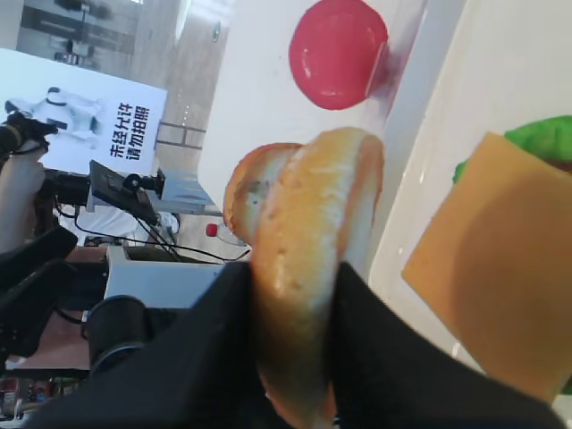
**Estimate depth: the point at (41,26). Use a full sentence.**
From the lens, the point at (41,26) is about 482.1 cm away.

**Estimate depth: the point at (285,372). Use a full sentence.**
From the lens, the point at (285,372) is about 10.9 cm away.

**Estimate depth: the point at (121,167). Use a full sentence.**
From the lens, the point at (121,167) is about 262.0 cm away.

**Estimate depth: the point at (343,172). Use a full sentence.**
From the lens, the point at (343,172) is about 11.2 cm away.

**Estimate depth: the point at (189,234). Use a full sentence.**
From the lens, the point at (189,234) is about 334.6 cm away.

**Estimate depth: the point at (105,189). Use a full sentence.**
From the lens, the point at (105,189) is about 109.3 cm away.

